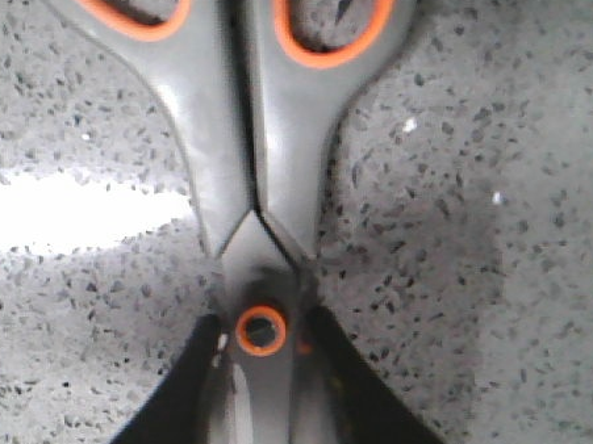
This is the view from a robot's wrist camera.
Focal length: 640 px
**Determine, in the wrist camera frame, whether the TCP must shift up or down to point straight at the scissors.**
down

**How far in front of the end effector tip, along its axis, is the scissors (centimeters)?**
~1.4 centimetres

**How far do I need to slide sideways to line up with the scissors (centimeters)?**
right by 0.2 centimetres

